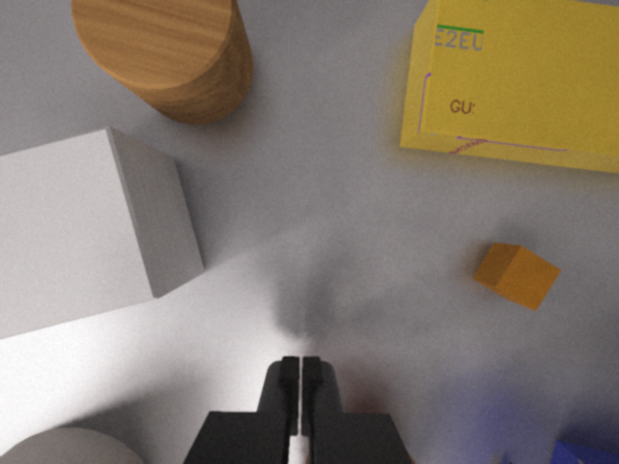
The z-distance from the camera to the cylinder located at <171, 52> is 5 in.
The z-distance from the camera to the box located at <516, 82> is 6 in.
In camera coordinates, the block located at <516, 275> has a depth of 6 in.
The cube located at <89, 230> is at a depth of 4 in.
As far as I can tell, the point at <616, 217> is 7 in from the camera.
Looking at the point at <415, 122> and the point at <323, 275>, the camera sits closer to the point at <415, 122>.
